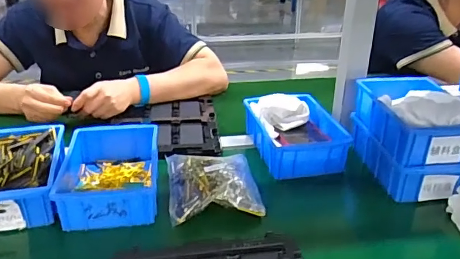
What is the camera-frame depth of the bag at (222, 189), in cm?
67.3
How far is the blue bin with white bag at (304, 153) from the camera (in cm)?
79.9
